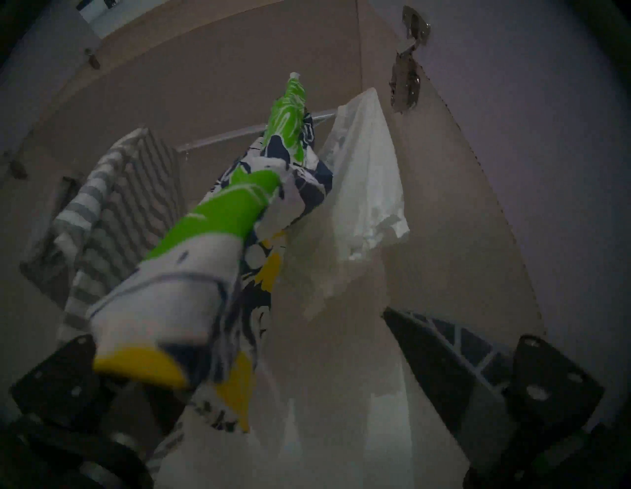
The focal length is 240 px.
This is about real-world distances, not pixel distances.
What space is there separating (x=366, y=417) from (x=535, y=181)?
598 millimetres

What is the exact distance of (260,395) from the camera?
1.859 feet

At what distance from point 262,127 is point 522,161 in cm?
60.0

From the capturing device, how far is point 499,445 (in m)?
0.045

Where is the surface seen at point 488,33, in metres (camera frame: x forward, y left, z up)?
(0.105, -0.103, 0.121)

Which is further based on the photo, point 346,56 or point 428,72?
point 346,56

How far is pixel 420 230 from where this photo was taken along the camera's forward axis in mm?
285

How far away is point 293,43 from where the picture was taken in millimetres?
446

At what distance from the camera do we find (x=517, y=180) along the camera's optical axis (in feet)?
0.379

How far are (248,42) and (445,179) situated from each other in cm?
49.1

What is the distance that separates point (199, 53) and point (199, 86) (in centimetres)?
7.8

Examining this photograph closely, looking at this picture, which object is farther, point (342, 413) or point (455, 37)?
point (342, 413)

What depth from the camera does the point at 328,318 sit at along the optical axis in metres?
0.623

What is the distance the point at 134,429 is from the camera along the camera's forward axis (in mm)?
52

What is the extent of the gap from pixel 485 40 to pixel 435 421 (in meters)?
0.426

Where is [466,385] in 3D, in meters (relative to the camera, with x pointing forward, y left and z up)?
(0.061, -0.045, -0.042)

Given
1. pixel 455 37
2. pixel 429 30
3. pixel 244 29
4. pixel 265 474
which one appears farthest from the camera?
pixel 265 474

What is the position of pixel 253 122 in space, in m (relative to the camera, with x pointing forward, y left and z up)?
(0.598, 0.150, 0.308)

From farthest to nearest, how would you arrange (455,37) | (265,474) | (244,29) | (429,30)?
(265,474) → (244,29) → (429,30) → (455,37)

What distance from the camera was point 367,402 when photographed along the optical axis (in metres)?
0.523

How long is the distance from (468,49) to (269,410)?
0.717 meters

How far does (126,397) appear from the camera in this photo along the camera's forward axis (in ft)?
0.171

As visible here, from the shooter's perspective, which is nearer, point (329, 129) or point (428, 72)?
point (428, 72)
